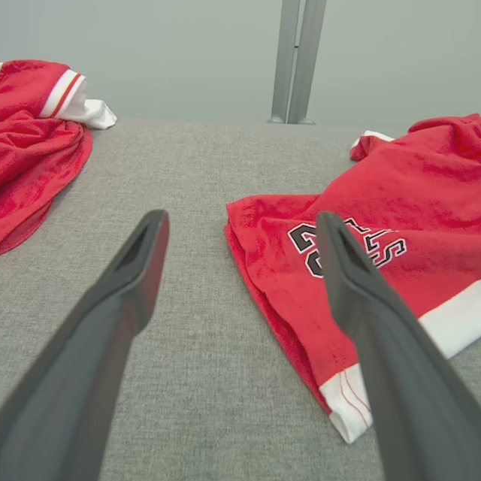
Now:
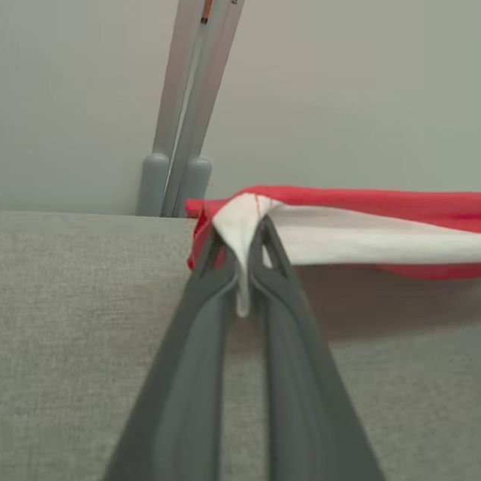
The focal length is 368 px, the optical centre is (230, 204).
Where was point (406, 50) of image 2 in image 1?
[476, 7]
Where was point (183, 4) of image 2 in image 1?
[284, 6]
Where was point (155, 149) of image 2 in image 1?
[273, 115]
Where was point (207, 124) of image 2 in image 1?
[309, 92]
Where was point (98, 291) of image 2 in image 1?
[240, 136]
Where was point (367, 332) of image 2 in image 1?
hidden
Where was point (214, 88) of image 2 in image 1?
[312, 63]
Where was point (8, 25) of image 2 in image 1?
[179, 39]
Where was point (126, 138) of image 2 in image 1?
[252, 109]
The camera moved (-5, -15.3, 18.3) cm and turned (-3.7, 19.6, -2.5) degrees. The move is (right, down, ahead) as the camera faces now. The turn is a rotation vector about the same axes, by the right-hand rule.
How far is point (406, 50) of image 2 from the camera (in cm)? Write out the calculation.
Same point in image 1: (476, 7)
Lens distortion: too large to triangulate
Depth by eye ≈ 56.6 cm
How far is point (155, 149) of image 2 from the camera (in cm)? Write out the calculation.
Same point in image 1: (273, 115)
Lens distortion: small
With the camera's turn undone = (273, 115) rotated by (3.7, -19.6, 2.5) degrees = (150, 87)
Shift in y = 87 − 149 = -62 px
Pixels from centre = 87 − 204 = -117 px
Depth = (focal length × move down − pixels from centre × move ahead) ÷ shift = (368 × (-15.3) − (-117) × 18.3) ÷ (-62) = (-5630.4 − (-2141.1)) ÷ (-62) = -3489.3 ÷ (-62) = 56.3 cm
